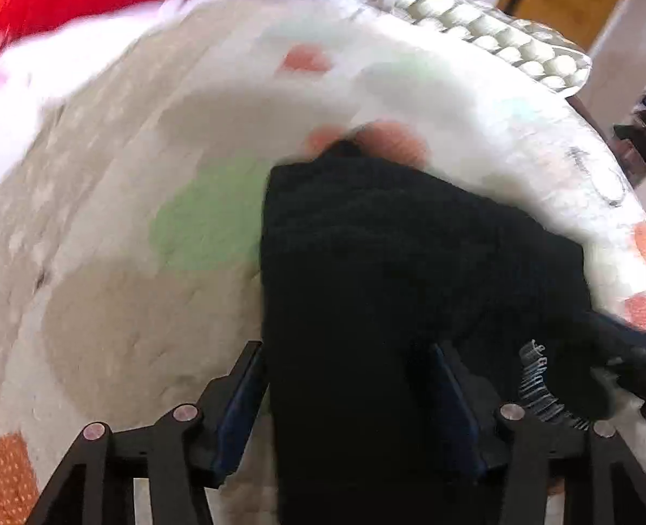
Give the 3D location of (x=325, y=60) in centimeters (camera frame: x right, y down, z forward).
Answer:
(0.0, -18.9, 27.4)

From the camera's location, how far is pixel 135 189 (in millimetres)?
171

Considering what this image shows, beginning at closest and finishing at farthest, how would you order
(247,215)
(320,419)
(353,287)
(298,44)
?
(320,419), (353,287), (247,215), (298,44)

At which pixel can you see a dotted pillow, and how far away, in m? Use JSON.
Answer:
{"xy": [501, 31], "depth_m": 0.393}

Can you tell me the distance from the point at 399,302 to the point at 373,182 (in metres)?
0.06

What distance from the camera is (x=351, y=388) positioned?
0.11 metres

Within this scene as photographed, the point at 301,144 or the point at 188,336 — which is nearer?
the point at 188,336

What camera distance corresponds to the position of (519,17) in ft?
5.44

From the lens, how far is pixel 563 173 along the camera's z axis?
0.28 metres

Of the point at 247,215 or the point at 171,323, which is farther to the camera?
the point at 247,215

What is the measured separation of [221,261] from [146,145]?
0.11 m

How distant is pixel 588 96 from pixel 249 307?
3.16 m

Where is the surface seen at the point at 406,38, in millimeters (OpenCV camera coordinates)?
(111, -318, 384)

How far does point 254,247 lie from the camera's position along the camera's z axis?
167 mm

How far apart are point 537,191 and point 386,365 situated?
0.24 meters

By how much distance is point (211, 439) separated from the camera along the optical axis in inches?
2.71

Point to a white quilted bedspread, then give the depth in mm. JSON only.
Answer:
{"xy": [95, 313], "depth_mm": 131}

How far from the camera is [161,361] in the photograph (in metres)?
0.13

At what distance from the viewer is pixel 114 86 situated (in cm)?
21.3
